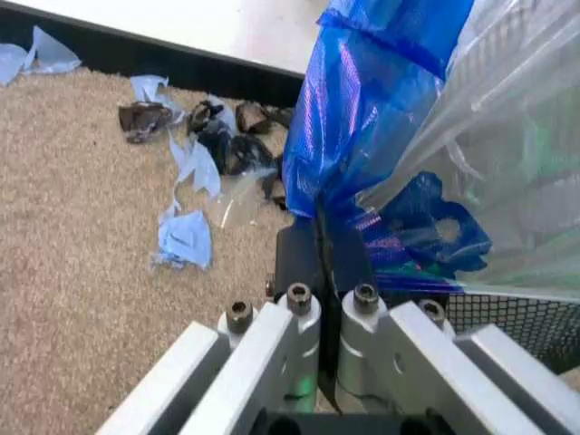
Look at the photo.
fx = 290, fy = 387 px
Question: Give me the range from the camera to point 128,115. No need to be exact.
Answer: 0.35 metres.

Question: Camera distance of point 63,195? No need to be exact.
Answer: 0.29 metres.

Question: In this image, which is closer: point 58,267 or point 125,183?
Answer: Point 58,267.

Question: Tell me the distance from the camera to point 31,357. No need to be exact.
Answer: 0.21 metres.

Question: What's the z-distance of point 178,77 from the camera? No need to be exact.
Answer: 0.40 metres.

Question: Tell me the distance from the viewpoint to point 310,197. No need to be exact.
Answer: 0.13 metres.

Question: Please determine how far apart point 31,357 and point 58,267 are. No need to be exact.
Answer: 0.06 metres.

